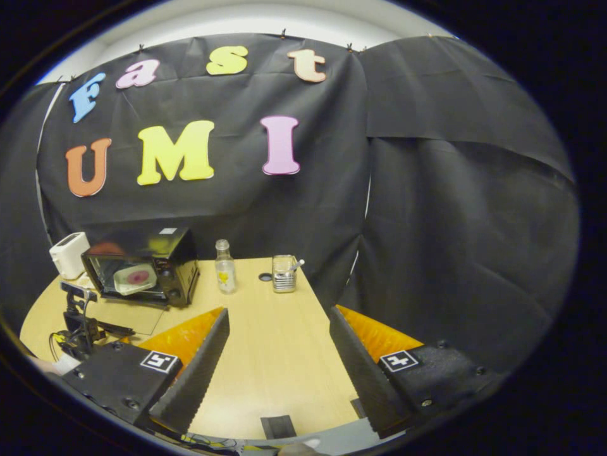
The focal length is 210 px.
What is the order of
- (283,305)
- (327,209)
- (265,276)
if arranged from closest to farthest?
1. (283,305)
2. (265,276)
3. (327,209)

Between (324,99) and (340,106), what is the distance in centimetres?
9.7

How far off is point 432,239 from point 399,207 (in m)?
0.227

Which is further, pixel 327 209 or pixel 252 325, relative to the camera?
pixel 327 209

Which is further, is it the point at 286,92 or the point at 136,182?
the point at 286,92

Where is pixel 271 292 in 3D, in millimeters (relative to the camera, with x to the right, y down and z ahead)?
(-97, 233, 608)

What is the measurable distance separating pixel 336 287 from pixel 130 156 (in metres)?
1.348

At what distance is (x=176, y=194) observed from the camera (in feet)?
2.422

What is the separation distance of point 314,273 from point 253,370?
30.94 inches

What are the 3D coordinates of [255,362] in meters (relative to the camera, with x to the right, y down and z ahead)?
(-0.092, 0.329, 0.339)

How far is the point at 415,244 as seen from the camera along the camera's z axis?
75.6 centimetres

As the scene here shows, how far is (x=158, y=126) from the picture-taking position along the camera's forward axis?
1.984 feet

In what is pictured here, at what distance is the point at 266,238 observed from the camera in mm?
934

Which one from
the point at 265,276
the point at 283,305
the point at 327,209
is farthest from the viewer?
the point at 327,209

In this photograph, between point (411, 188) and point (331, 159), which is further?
point (331, 159)

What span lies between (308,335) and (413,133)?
0.900m

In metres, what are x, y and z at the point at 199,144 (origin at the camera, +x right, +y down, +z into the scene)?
(-0.429, -0.414, 0.717)

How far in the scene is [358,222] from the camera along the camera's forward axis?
105.2 cm

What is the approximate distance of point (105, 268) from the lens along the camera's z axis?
16.21 inches

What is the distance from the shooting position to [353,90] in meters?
0.815

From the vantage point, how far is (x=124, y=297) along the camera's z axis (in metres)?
0.409

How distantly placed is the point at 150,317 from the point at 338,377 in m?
0.517

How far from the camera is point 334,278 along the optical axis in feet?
3.755
